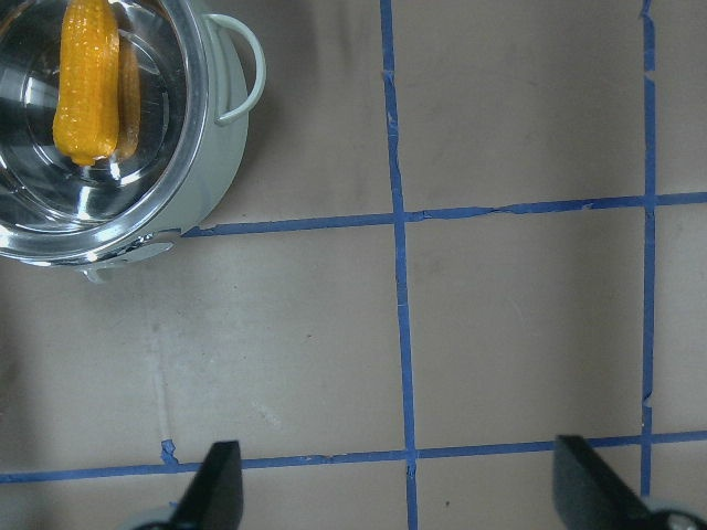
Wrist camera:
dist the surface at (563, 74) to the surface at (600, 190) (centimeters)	11
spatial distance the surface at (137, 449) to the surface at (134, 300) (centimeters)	15
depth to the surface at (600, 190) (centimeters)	48
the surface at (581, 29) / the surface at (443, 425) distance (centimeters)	39
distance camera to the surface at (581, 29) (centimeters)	45
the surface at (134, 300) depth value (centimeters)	49
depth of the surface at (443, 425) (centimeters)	51
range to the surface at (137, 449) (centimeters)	51
